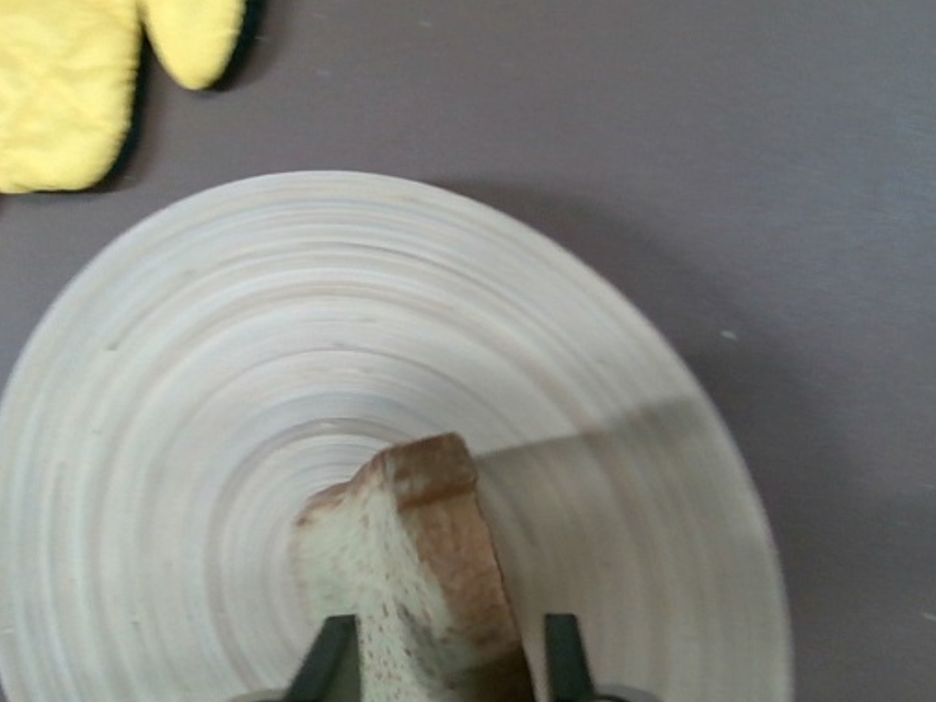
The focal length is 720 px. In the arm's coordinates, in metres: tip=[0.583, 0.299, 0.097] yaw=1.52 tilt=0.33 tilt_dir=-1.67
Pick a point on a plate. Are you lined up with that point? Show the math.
Plate: at (288, 324)
Where the gripper would land: (449, 652)
Offset right in the picture: about -0.091 m
Offset up in the picture: about 0.073 m
Picture right, in the arm's axes = (cos(yaw), sin(yaw)) = (cos(1.52), sin(1.52)) = (0.051, 0.999)
Picture up, in the arm's axes = (-sin(yaw), cos(yaw)) = (-0.999, 0.051)
Move = offset right * picture right + offset up * picture up = -0.091 * (0.051, 0.999) + 0.073 * (-0.999, 0.051) = (-0.078, -0.087) m
New position = tip + move = (0.583, 0.299) + (-0.078, -0.087) = (0.505, 0.212) m
Distance to move = sqrt((-0.078)^2 + (-0.087)^2) = 0.117 m
Lined up (within 0.02 m)? 0.117 >= 0.02, so no
